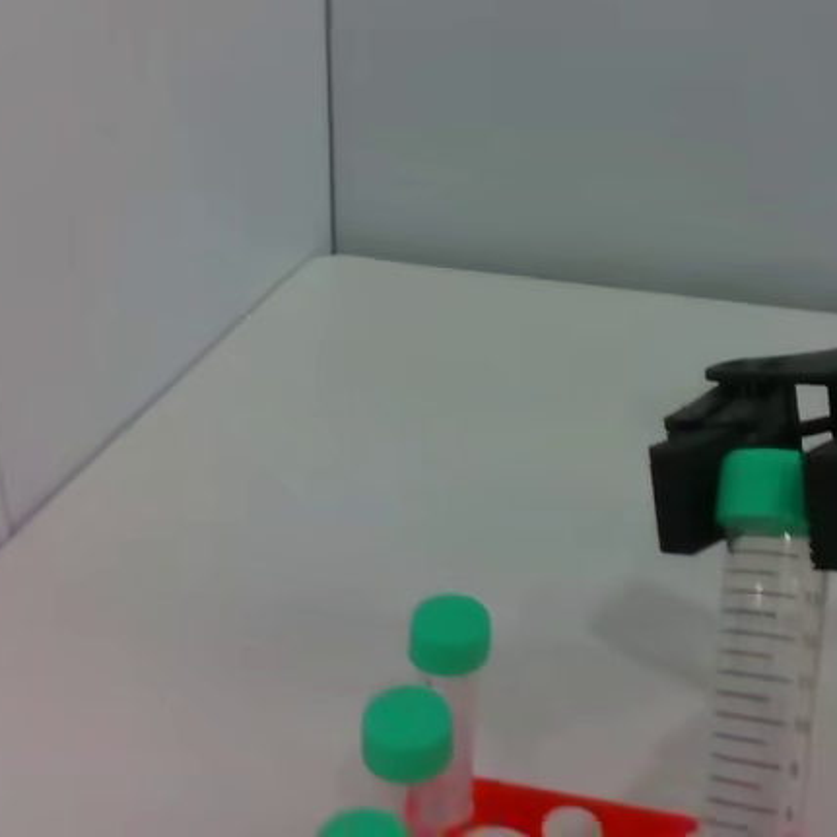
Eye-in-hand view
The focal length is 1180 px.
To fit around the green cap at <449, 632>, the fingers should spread 0.8 inches.
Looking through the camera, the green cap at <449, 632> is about 11.5 inches away.
